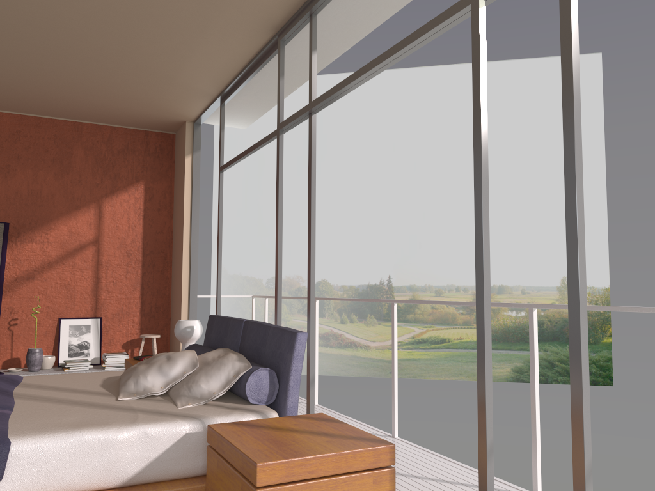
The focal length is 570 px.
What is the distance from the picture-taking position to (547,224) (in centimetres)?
2185

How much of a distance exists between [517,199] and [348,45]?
1895 cm

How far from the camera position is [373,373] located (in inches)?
900

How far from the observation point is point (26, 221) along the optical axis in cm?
644

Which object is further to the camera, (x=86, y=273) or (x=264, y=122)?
(x=264, y=122)

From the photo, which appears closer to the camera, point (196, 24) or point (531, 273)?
point (196, 24)

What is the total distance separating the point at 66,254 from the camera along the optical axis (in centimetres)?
660

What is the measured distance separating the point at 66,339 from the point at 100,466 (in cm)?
462

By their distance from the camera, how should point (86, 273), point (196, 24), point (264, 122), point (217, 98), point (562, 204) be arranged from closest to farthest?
point (196, 24), point (217, 98), point (86, 273), point (562, 204), point (264, 122)

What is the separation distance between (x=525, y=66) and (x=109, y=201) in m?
20.0

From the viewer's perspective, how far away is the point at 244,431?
2.35 metres

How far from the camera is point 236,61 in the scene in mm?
4987

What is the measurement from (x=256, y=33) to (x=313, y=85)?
0.88 meters

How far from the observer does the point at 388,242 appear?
2313 cm

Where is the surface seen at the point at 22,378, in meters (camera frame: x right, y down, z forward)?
(-1.97, 0.86, 3.66)

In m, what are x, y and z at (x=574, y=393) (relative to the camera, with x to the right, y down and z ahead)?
(0.84, 0.50, 1.93)

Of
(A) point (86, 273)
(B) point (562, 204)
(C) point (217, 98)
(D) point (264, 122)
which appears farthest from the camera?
(D) point (264, 122)

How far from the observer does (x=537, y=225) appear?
71.9ft

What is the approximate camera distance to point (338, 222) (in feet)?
77.6

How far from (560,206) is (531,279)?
300cm

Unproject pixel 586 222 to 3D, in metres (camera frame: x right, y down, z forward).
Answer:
(9.83, -0.86, 21.55)

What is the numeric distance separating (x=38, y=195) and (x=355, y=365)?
18.0 metres

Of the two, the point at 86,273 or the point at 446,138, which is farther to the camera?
the point at 446,138
